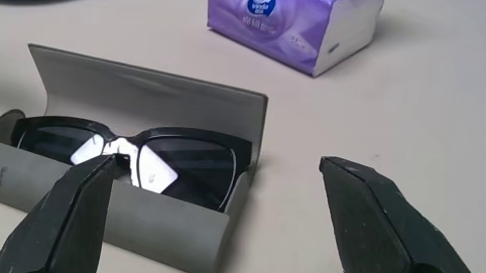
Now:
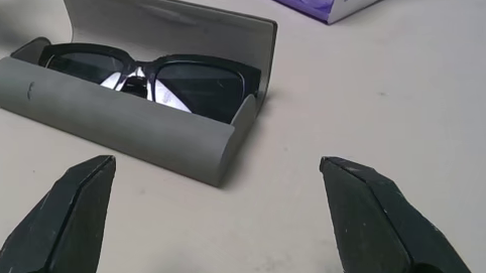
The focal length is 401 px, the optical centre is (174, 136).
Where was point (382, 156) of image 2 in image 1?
hidden
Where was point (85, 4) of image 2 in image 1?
[60, 70]
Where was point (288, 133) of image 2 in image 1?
[285, 209]
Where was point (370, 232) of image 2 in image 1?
on the gripper
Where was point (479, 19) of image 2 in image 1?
[460, 67]
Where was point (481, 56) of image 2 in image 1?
[469, 109]
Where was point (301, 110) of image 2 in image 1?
[296, 180]
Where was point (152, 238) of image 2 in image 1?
out of view
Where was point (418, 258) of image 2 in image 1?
on the gripper
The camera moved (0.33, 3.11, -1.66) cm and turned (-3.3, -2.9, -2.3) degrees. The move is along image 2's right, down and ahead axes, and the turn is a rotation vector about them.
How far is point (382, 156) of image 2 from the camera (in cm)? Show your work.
Match in image 1: hidden, so can't triangulate
Estimated depth ~ 21.7 cm
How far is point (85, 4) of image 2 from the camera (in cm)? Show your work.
Match in image 1: (60, 70)
Lens distortion: small
Corrected for the turn = (60, 70) rotated by (3.3, 2.9, 2.3) degrees = (84, 43)
Shift in y = 43 - 4 = 39 px
Pixels from centre = 43 - 136 = -93 px
Depth = (focal length * move down - pixels from centre * move ahead) / shift = (401 * 3.11 - (-93) * (-1.66)) / 39 = (1247.11 - 154.38) / 39 = 1092.73 / 39 = 28.0 cm
